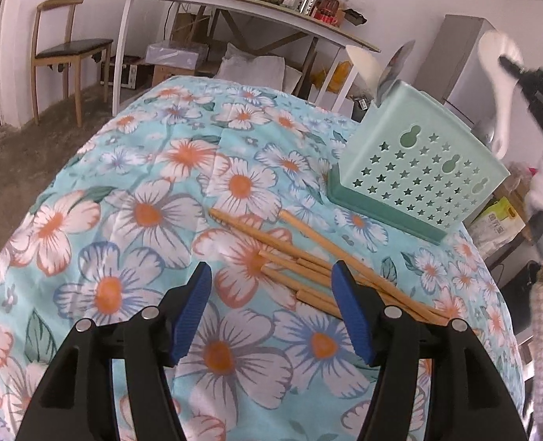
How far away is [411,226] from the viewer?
255mm

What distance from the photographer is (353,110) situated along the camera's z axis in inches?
68.74

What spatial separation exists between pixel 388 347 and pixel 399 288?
0.477 ft

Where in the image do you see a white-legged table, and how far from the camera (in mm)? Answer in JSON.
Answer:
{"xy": [239, 8], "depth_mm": 670}

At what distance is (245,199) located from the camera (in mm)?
174

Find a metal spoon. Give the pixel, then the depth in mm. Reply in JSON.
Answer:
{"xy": [393, 68], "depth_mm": 149}

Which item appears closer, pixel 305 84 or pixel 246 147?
pixel 246 147

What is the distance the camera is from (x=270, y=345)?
11.7cm

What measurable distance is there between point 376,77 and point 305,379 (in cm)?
23.9

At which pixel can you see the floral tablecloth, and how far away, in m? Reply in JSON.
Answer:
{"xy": [145, 208], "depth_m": 0.134}

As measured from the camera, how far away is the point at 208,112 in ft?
0.846

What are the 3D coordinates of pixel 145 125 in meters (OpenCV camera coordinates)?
(-0.131, -0.097, 0.213)

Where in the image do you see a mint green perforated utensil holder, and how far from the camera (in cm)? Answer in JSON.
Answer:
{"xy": [420, 157], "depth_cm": 19.1}

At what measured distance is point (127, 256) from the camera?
0.116 meters

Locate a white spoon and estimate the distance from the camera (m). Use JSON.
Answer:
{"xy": [363, 63], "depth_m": 0.178}

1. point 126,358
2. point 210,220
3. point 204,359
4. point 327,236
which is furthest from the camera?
point 327,236

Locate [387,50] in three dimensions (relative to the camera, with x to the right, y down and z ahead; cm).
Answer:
(105.0, -150.8, 159.3)

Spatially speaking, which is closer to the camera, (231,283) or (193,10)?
(231,283)

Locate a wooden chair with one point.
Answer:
(70, 51)

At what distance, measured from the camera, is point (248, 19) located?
4.766 ft

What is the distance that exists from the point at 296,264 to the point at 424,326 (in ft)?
0.321

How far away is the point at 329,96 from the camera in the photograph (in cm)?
159.6

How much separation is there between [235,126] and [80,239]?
0.193 m
